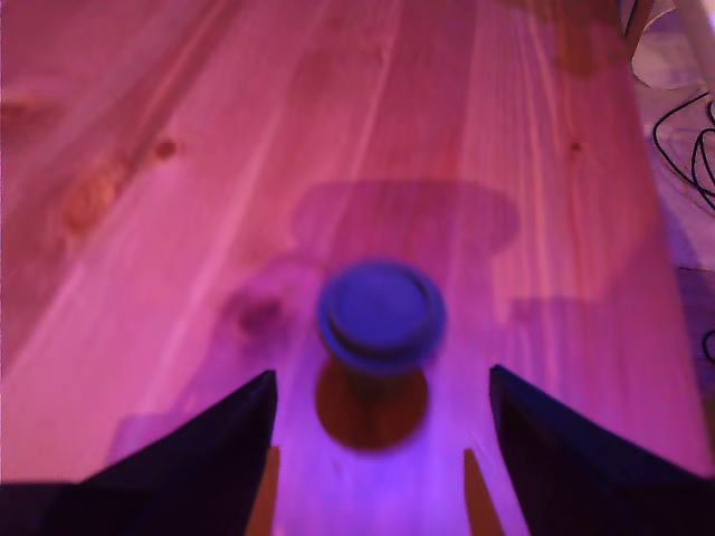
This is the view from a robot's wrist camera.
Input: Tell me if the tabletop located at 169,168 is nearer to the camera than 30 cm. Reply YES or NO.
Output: YES.
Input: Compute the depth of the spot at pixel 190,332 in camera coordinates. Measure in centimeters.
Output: 17.5 cm.
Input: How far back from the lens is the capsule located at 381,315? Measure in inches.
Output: 5.3 in.
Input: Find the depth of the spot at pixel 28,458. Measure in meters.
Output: 0.149 m.
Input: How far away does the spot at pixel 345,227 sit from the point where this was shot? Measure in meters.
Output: 0.205 m.
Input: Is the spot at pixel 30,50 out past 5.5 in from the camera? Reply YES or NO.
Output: YES.
